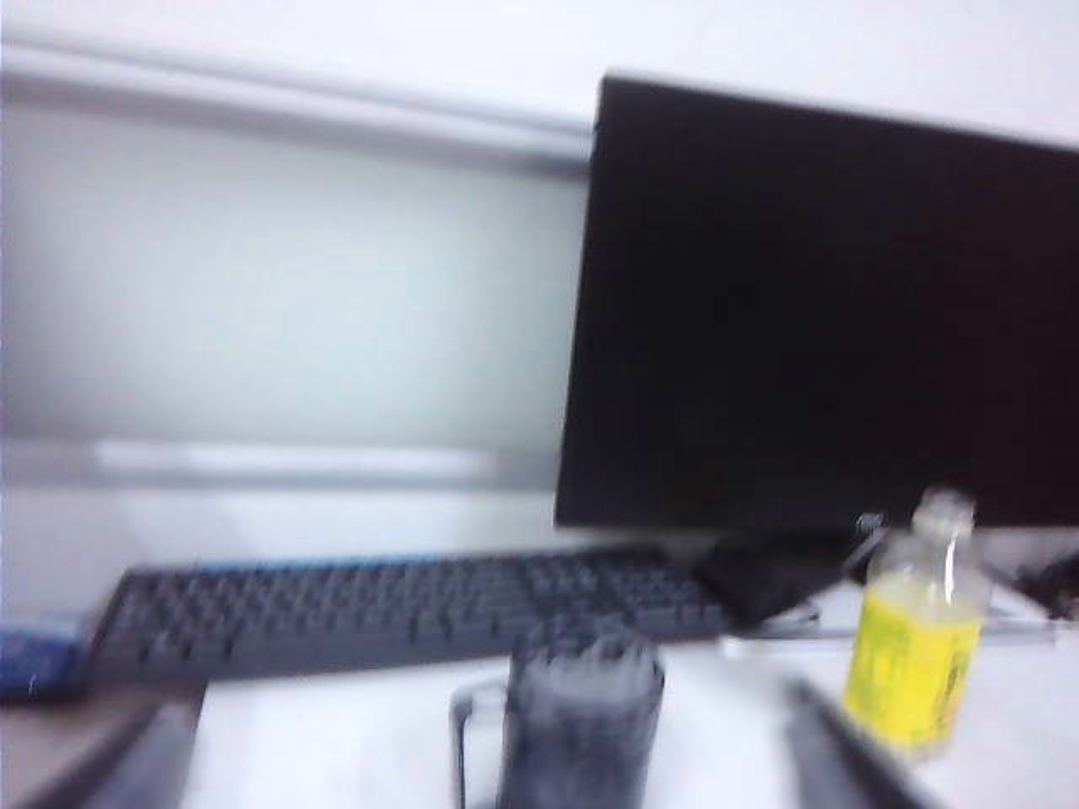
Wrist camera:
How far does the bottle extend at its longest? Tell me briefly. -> I'd put the bottle at 16.3 cm.
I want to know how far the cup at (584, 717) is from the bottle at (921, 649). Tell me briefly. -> Somewhere around 23.1 cm.
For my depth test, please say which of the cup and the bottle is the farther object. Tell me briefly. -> The farther one is the bottle.
